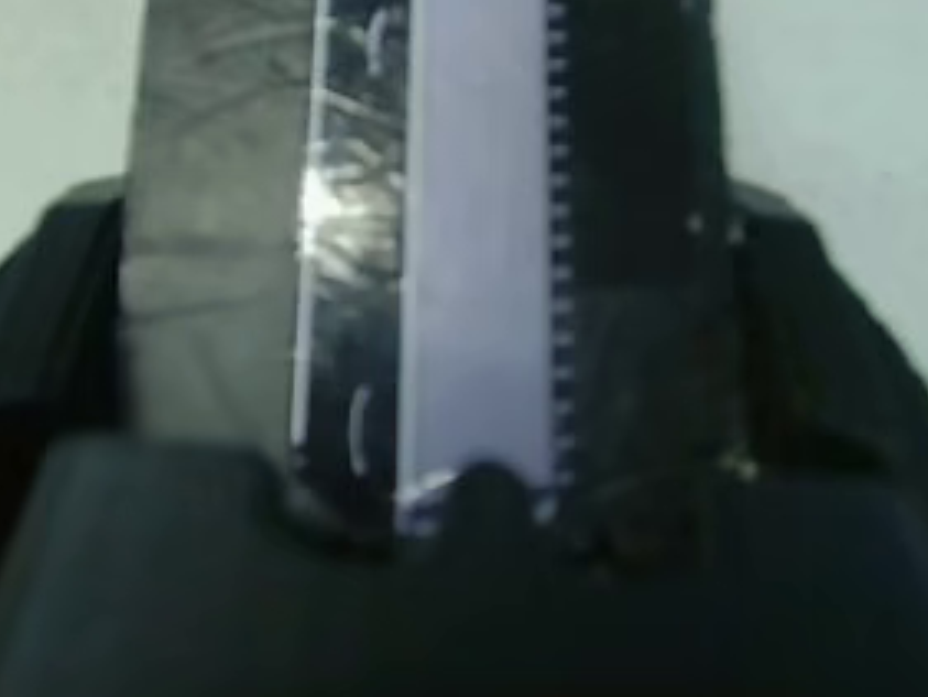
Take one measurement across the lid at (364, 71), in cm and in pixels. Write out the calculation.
Physical size ≈ 5.9 cm
Endpoints: (140, 71), (714, 71)
Size in pixels = 714 − 140 = 574 px
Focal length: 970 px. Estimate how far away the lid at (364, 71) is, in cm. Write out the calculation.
Depth = focal length × physical size / size in pixels = 970 × 5.9 / 574 = 10.0 cm
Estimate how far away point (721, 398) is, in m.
0.091
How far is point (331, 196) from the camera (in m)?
0.094
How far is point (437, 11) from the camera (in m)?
0.100
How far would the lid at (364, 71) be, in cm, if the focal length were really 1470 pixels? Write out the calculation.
Depth = focal length × physical size / size in pixels = 1470 × 5.9 / 574 = 15.1 cm
